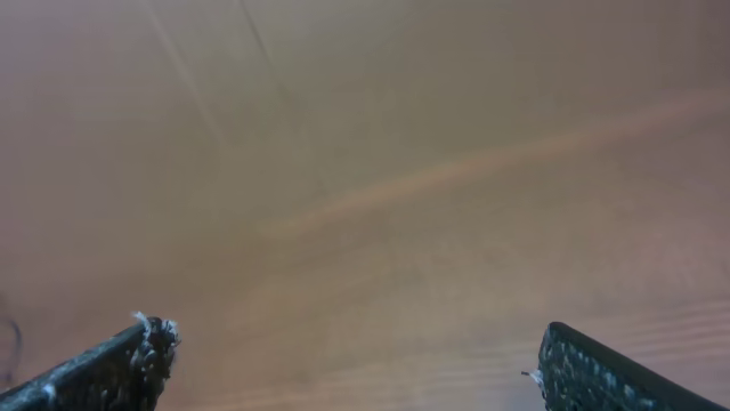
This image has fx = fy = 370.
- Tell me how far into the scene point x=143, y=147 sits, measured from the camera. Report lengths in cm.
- 65.7 centimetres
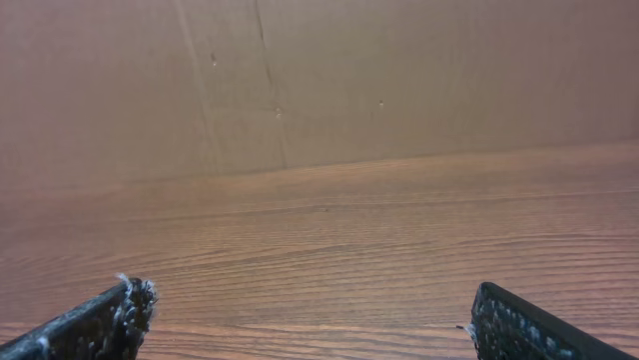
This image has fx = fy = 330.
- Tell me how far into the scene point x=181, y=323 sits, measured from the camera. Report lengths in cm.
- 33.5 centimetres
